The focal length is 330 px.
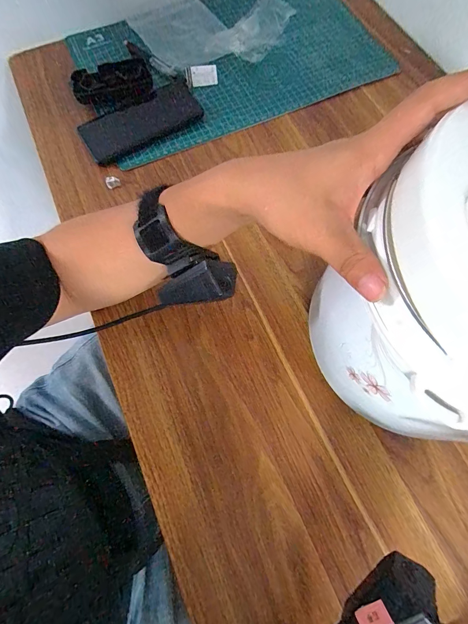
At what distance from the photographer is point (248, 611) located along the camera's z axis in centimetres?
27.8

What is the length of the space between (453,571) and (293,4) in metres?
0.721

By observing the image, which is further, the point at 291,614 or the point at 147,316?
the point at 147,316

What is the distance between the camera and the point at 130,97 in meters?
0.477

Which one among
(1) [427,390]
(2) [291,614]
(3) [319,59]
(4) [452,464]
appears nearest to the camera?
(1) [427,390]

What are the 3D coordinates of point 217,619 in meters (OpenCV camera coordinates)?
(-0.014, 0.261, 0.277)

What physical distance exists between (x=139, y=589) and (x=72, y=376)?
0.944 ft

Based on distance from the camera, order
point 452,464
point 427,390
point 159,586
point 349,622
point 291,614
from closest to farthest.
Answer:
point 427,390
point 349,622
point 291,614
point 452,464
point 159,586

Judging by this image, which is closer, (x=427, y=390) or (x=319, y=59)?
(x=427, y=390)

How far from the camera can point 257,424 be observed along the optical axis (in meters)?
0.331

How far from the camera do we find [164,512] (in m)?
0.306

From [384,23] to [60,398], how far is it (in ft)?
3.156

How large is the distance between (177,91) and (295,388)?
45.2 centimetres

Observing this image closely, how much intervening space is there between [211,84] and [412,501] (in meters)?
0.586

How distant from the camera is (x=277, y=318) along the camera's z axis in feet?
1.212

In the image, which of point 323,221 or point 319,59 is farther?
point 319,59

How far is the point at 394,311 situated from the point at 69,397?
18.00 inches

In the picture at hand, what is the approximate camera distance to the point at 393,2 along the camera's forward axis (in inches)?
27.81

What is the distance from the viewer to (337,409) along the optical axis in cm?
33.4

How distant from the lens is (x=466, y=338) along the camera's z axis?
0.159m

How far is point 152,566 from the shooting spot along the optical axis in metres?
0.415

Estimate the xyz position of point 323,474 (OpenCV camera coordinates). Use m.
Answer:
(0.086, 0.156, 0.315)

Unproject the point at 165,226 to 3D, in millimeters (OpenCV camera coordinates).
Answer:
(-52, -65, 249)
